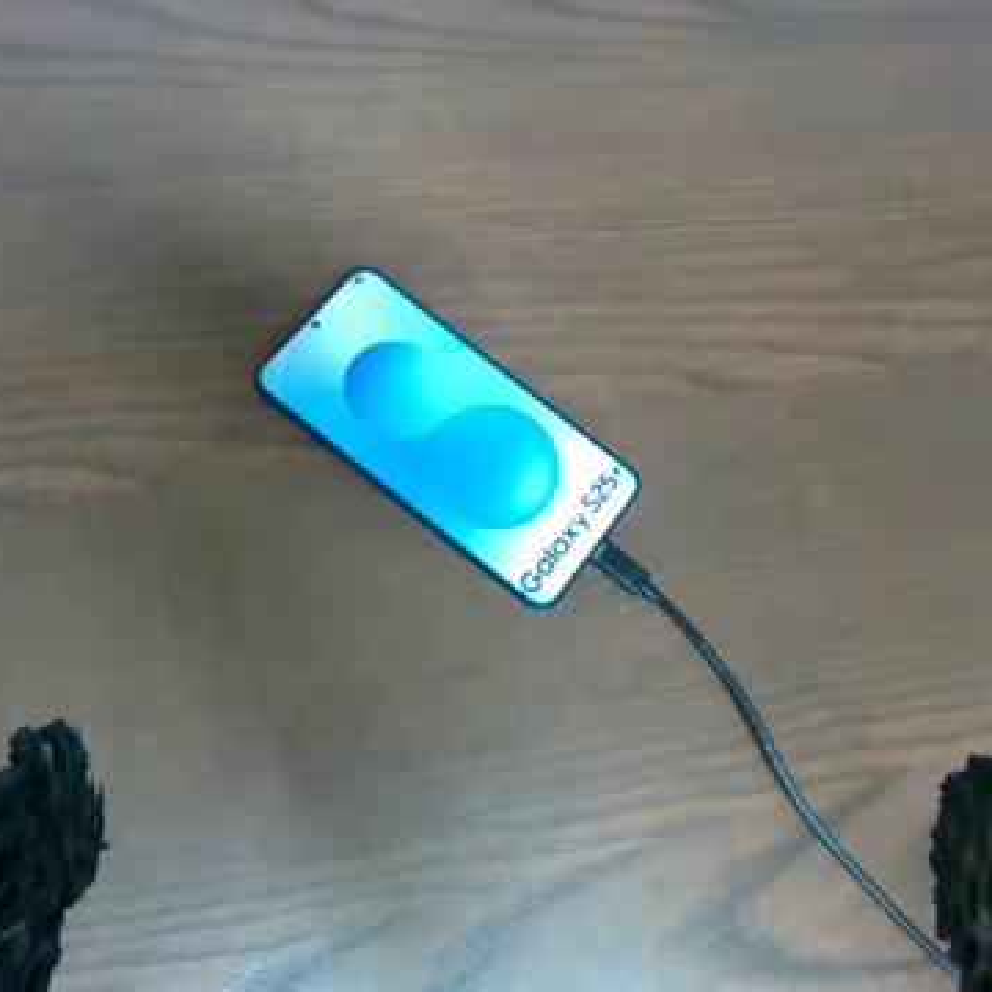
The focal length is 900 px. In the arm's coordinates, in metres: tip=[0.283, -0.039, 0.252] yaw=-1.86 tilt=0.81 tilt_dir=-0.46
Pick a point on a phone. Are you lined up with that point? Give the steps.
Phone: pixel (389, 387)
Where the gripper would land if it went straight down: (390, 810)
Offset right in the image ≈ -0.010 m
Offset up in the image ≈ 0.168 m
Image right, in the arm's axes = (cos(yaw), sin(yaw)) = (cos(-1.86), sin(-1.86)) = (-0.285, -0.958)
Image up, in the arm's axes = (-sin(yaw), cos(yaw)) = (0.958, -0.285)
Move = offset right × image right + offset up × image up = -0.010 × (-0.285, -0.958) + 0.168 × (0.958, -0.285) = (0.164, -0.038) m
New position = tip + move = (0.283, -0.039) + (0.164, -0.038) = (0.447, -0.077) m
Distance to move = √(0.164² + (-0.038)²) = 0.168 m
Lined up (within 0.02 m)? 0.168 ≥ 0.02, so no
